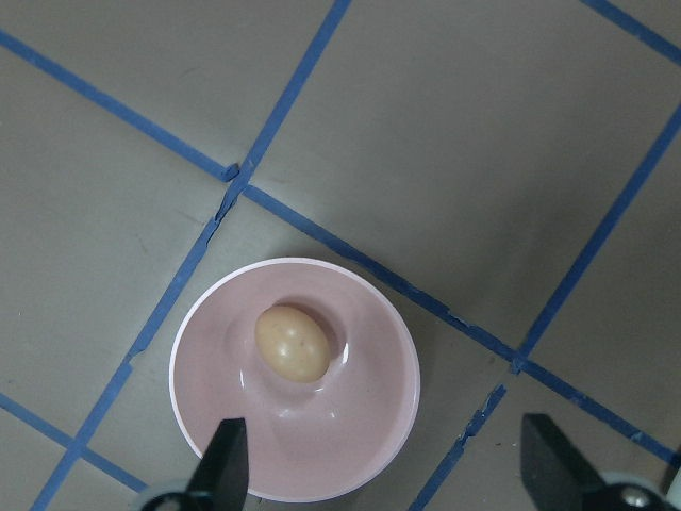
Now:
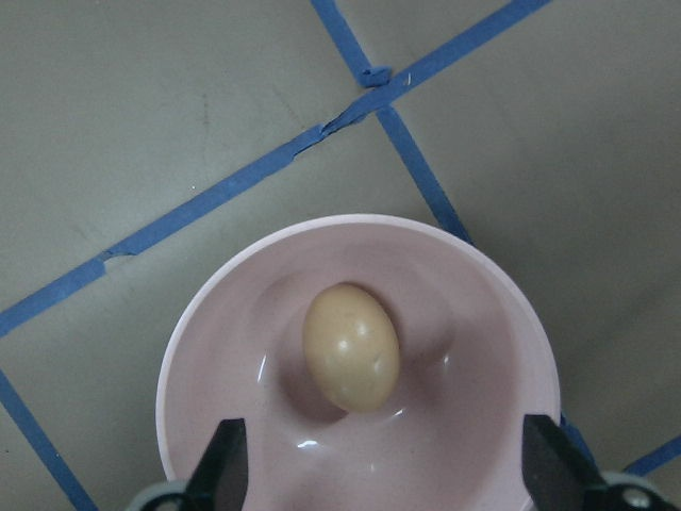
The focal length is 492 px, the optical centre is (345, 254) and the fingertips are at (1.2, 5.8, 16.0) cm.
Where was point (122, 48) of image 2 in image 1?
[77, 231]
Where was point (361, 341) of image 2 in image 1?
[292, 338]
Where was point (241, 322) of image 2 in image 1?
[220, 359]
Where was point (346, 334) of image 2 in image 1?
[282, 338]
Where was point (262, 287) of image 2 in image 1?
[222, 332]
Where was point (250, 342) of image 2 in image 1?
[233, 368]
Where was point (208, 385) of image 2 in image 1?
[213, 405]
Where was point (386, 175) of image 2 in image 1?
[268, 227]
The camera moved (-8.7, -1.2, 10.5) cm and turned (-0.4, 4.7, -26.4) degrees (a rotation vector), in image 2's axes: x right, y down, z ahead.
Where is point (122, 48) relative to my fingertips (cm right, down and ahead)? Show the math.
Match in image 1: (77, 231)
Lens distortion: small
Corrected for the turn = (77, 231) rotated by (0.4, -4.7, 26.4) degrees = (65, 95)
Parallax in x = 65 - 122 = -57 px
Pixels from centre = 65 - 345 = -280 px
Depth = (focal length × move right - pixels from centre × move ahead) / parallax = (492 × (-8.7) - (-280) × 10.5) / (-57) = (-4280.4 - (-2940)) / (-57) = -1340.4 / (-57) = 23.5 cm
Right of the camera = (x - centre x) × depth / focal length = (122 - 345) × 23.5 / 492 = -10.7 cm
Down from the camera = (y - centre y) × depth / focal length = (48 - 254) × 23.5 / 492 = -9.8 cm
From the fingertips = (right, down, depth) - fingertips = (-10.7, -9.8, 23.5) - (1.2, 5.8, 16.0) = (-11.9, -15.6, 7.5) cm
Between the fingers? no
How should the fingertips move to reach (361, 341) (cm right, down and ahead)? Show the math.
Match in image 1: (292, 338)
Lens distortion: small
Corrected for the turn = (292, 338) rotated by (0.4, -4.7, 26.4) degrees = (220, 294)
Parallax in x = 220 - 361 = -141 px
Pixels from centre = 220 - 345 = -125 px
Depth = (focal length × move right - pixels from centre × move ahead) / parallax = (492 × (-8.7) - (-125) × 10.5) / (-141) = (-4280.4 - (-1312.5)) / (-141) = -2967.9 / (-141) = 21.0 cm
Right of the camera = (x - centre x) × depth / focal length = (361 - 345) × 21.0 / 492 = 0.7 cm
Down from the camera = (y - centre y) × depth / focal length = (341 - 254) × 21.0 / 492 = 3.7 cm
From the fingertips = (right, down, depth) - fingertips = (0.7, 3.7, 21.0) - (1.2, 5.8, 16.0) = (-0.5, -2.1, 5.0) cm
Between the fingers? no
